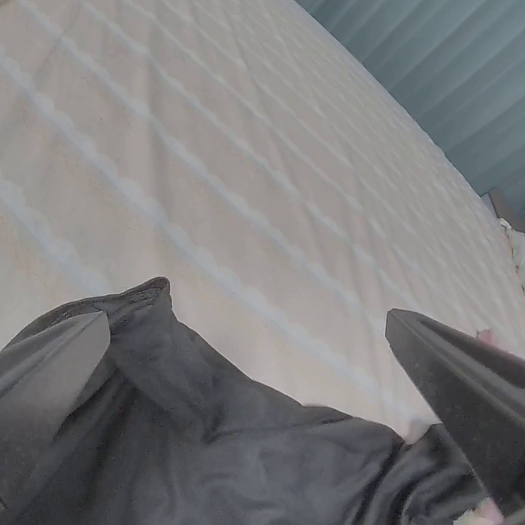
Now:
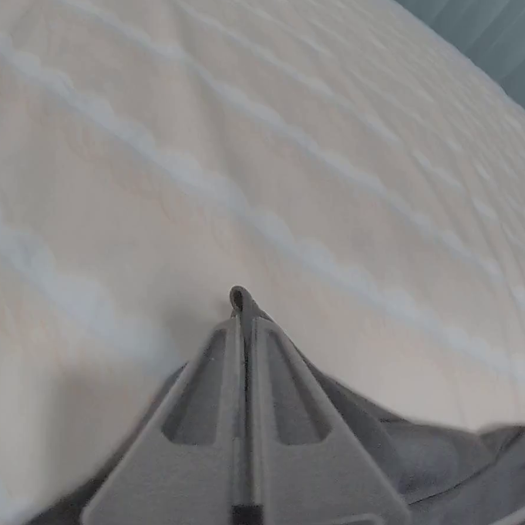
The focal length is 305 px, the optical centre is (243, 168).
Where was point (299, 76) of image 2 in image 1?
[230, 135]
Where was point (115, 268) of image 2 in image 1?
[84, 241]
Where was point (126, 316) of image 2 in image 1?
[85, 266]
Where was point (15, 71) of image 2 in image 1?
[37, 109]
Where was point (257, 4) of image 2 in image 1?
[218, 69]
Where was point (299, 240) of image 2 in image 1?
[193, 246]
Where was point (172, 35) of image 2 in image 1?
[145, 94]
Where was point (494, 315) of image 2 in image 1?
[342, 331]
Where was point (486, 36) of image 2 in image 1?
[444, 104]
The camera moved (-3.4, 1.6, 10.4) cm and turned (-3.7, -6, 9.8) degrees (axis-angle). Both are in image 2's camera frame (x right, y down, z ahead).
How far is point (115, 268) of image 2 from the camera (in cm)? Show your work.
Match in image 1: (84, 241)
Lens distortion: too large to triangulate
Depth by eye ≈ 11.1 cm
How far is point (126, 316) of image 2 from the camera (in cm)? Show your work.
Match in image 1: (85, 266)
Lens distortion: too large to triangulate
Depth by eye ≈ 10.2 cm
